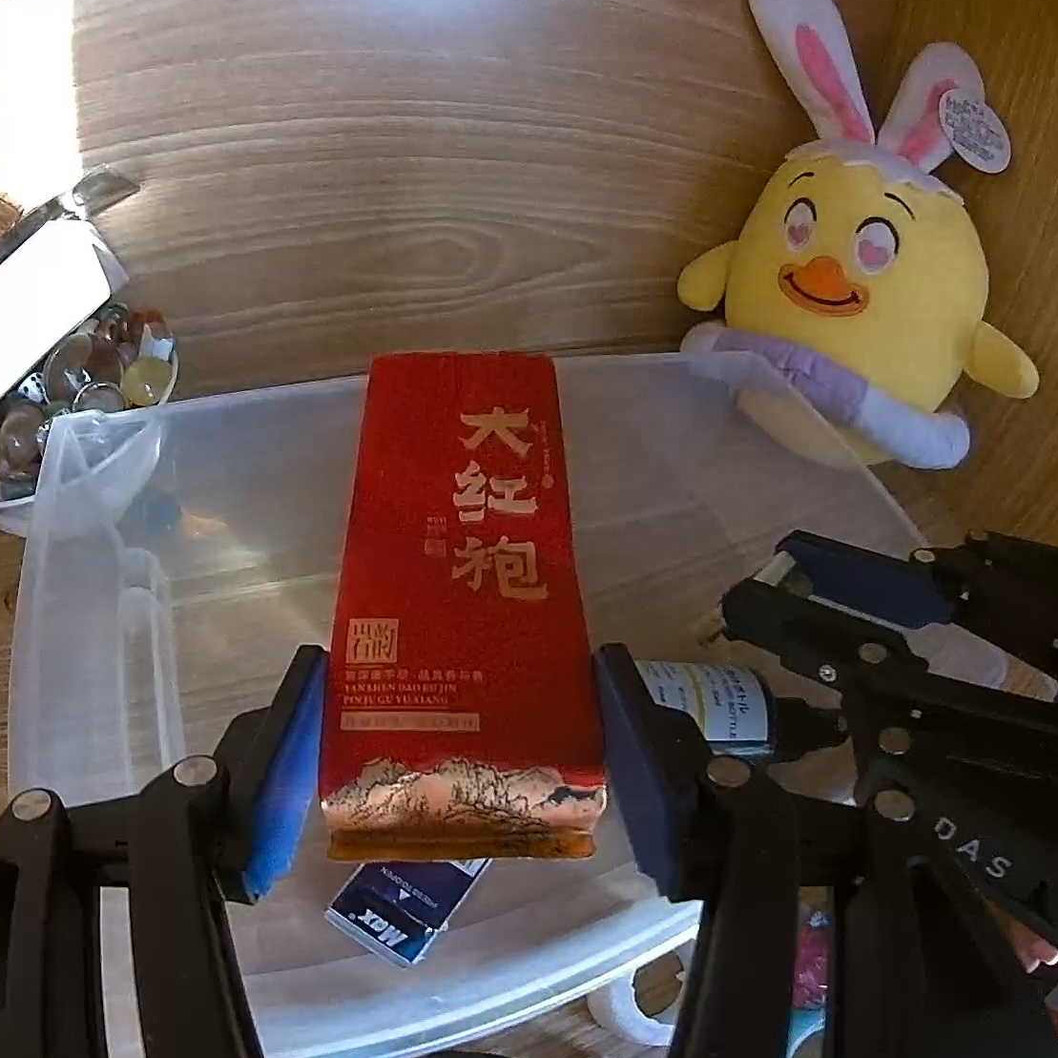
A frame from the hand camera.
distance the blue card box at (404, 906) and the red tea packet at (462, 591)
Approx. 0.09m.
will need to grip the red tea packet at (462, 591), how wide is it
Approx. 0.05m.
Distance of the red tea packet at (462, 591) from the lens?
Approx. 0.12m.
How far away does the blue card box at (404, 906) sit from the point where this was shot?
Approx. 0.13m.
